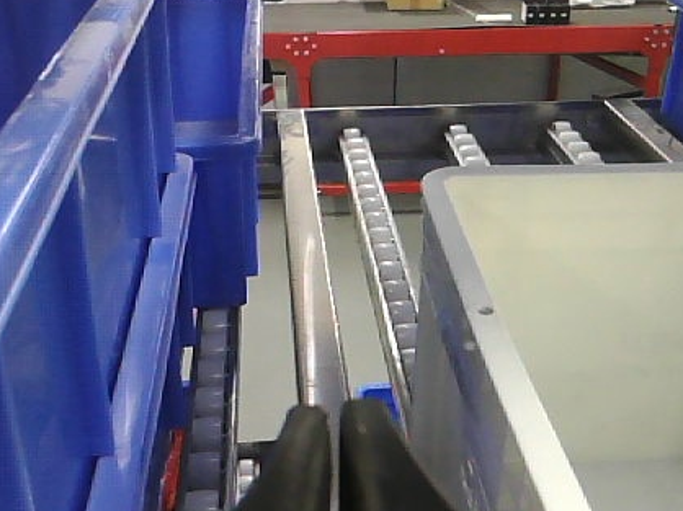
Question: From this vantage point, how far off is the point at [610, 108]?
Answer: 106.4cm

Question: What's the camera depth reading for the point at [18, 186]?
Answer: 20.2cm

Question: Which is nearest the camera out of the point at [463, 213] and the point at [587, 102]?
Answer: the point at [463, 213]

Question: Estimate, in the real 3D scene, the distance from the point at [241, 242] to the point at [587, 102].
Answer: 61.1cm

Question: Tell which is farther away: the point at [172, 294] or the point at [35, 123].
Answer: the point at [172, 294]

Question: From the camera, how far is the point at [241, 242]?
Answer: 65.9cm

Question: Measure the straight-line distance from the point at [172, 294] to the point at [35, 123].
Answer: 19.8cm

